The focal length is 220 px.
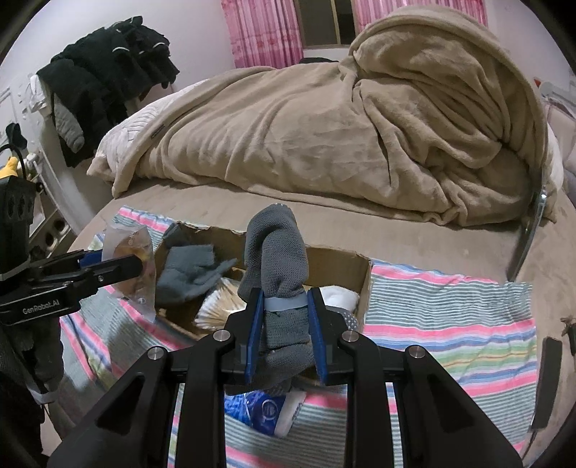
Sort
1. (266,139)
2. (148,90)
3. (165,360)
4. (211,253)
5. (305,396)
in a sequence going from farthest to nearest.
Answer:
(148,90) → (266,139) → (211,253) → (305,396) → (165,360)

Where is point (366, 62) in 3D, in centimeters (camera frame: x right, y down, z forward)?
(15.5, -33.0, 29.9)

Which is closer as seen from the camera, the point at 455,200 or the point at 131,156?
the point at 455,200

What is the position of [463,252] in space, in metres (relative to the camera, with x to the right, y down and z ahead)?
(0.283, 0.022, 0.266)

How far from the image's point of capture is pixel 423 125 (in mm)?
254

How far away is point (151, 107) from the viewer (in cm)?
48.2

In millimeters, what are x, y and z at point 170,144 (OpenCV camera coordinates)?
(-274, -228, 452)

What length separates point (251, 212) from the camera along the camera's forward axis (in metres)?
0.392

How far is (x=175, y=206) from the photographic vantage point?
45.1cm

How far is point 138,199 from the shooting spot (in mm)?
507

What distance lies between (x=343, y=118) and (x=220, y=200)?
0.284m

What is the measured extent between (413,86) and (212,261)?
15.64 inches

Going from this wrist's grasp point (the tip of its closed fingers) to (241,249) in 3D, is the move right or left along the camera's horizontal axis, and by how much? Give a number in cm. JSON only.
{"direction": "left", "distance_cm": 4.8}

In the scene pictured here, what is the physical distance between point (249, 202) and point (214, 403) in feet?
1.286

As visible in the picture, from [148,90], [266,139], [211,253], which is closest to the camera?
[211,253]

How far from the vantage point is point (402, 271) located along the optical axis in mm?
241

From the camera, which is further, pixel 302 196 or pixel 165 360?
pixel 302 196

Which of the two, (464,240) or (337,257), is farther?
(464,240)

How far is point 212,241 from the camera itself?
257 mm

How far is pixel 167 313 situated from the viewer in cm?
23.2

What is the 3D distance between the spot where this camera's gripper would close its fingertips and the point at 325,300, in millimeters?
77

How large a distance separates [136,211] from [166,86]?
1.553m

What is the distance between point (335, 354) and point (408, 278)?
210 mm

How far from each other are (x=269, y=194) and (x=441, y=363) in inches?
15.23

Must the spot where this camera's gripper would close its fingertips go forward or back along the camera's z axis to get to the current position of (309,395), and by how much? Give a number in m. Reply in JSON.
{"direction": "forward", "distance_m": 0.040}

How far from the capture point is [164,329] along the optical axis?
9.26 inches

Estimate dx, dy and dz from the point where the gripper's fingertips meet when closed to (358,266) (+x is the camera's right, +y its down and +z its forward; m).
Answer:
(0.068, -0.010, 0.069)
